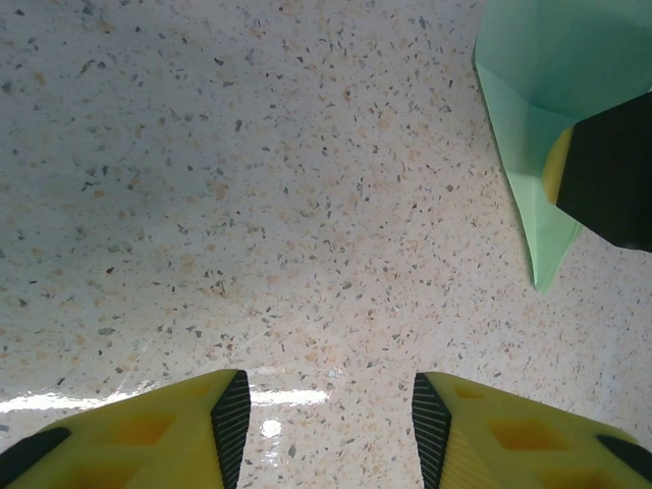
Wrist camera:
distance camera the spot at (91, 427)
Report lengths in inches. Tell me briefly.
From the viewpoint of this photo, the spot at (91, 427) is 2.5 in away.
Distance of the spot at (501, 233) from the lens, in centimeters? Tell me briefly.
From the viewpoint of this photo, the spot at (501, 233) is 21.0 cm away.
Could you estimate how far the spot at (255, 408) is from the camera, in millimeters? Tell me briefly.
Measured from the camera, the spot at (255, 408) is 155 mm away.
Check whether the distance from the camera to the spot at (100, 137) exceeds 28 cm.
no
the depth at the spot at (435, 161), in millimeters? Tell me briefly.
Measured from the camera, the spot at (435, 161) is 184 mm away.
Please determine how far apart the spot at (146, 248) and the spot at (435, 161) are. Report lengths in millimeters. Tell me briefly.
The distance from the spot at (146, 248) to the spot at (435, 161) is 129 mm.
